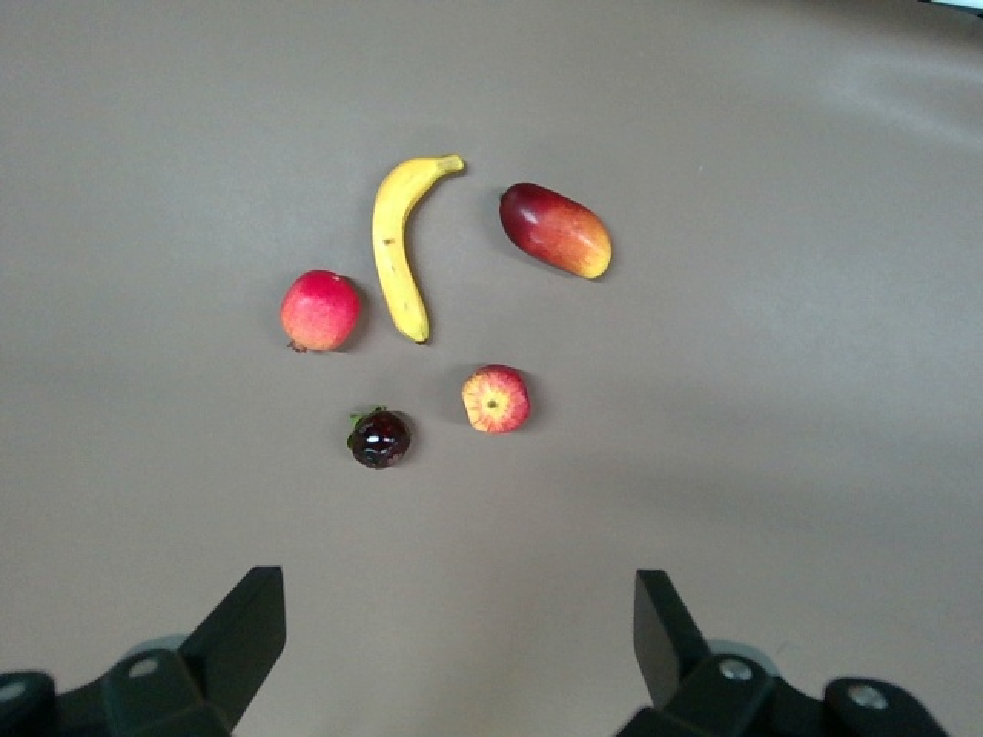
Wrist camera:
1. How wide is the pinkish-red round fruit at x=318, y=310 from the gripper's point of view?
Best guess: 0.075 m.
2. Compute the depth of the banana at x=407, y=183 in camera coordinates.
Around 0.586 m.
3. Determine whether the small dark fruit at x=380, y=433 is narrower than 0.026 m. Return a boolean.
False
